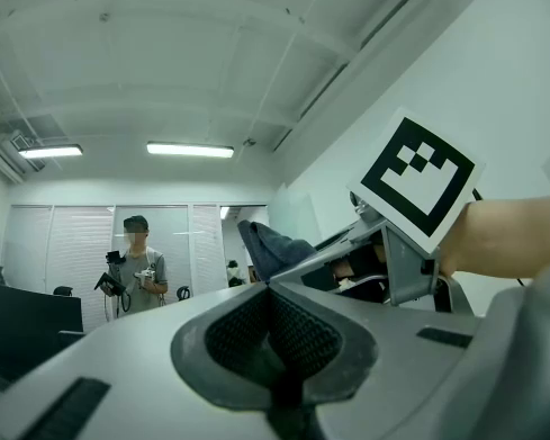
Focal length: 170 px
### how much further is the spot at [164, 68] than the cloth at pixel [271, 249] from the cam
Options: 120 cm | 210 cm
120 cm

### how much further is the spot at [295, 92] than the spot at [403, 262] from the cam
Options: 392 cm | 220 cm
220 cm

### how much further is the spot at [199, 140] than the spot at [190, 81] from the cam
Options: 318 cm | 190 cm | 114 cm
114 cm

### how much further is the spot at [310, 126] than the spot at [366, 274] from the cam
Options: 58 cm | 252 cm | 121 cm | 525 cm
252 cm

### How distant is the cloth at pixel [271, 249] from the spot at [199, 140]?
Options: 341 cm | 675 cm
341 cm

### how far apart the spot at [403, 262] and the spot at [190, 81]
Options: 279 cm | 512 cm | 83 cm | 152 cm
279 cm

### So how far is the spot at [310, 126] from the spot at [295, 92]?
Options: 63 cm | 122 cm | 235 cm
63 cm

